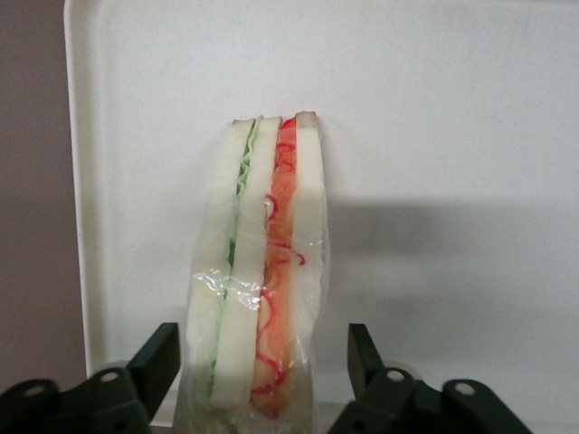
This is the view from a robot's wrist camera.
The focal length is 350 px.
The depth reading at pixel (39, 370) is 23.0 cm.
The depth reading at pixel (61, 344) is 22.6 cm.
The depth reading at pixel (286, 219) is 14.9 cm.
